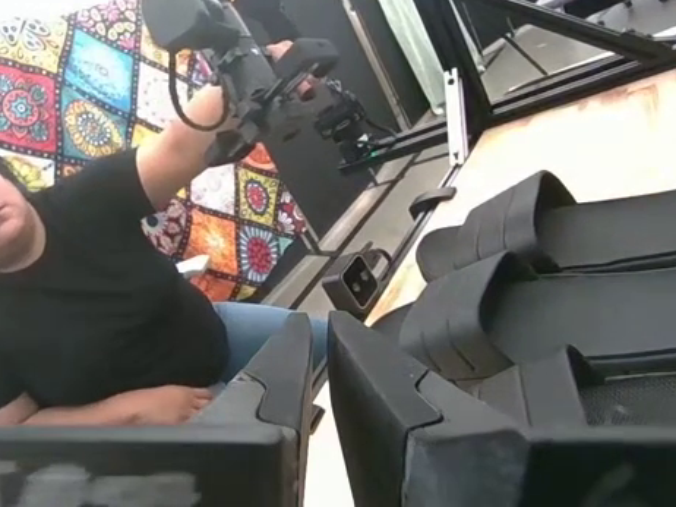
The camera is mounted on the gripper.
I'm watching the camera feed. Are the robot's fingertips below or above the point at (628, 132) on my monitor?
Below.
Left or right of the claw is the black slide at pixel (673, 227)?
Right.
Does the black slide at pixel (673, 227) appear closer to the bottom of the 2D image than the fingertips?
No.
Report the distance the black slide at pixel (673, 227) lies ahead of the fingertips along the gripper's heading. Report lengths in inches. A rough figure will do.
8 inches.
